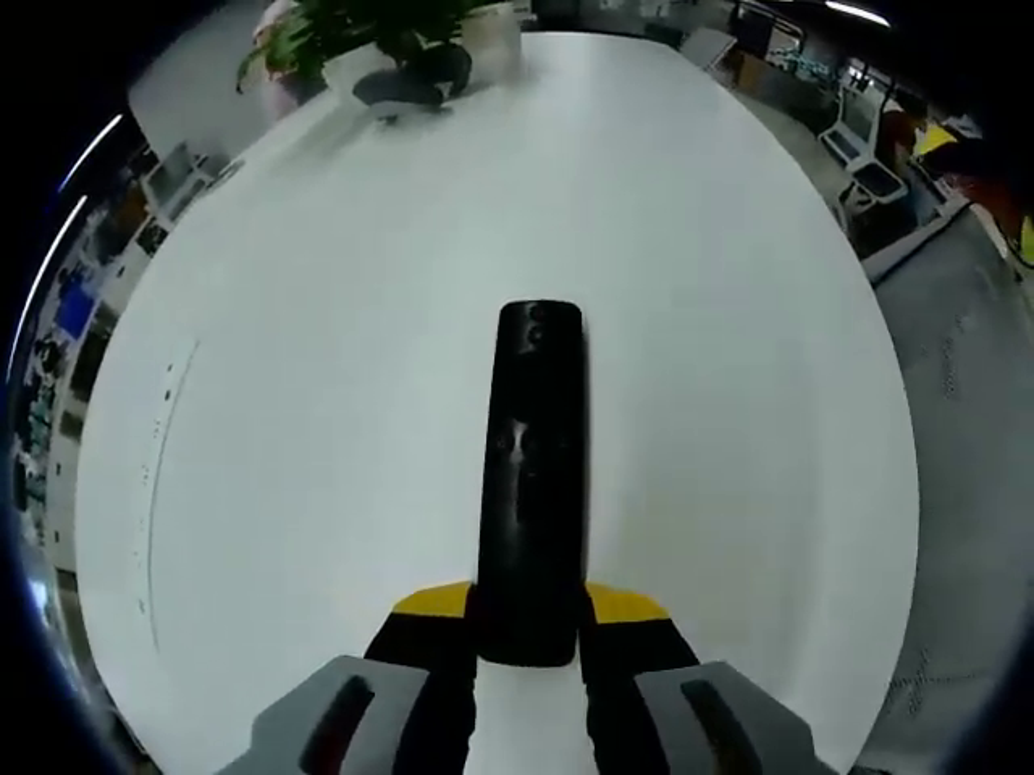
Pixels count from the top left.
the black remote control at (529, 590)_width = 1.4 inches
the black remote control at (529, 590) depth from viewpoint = 4.1 inches
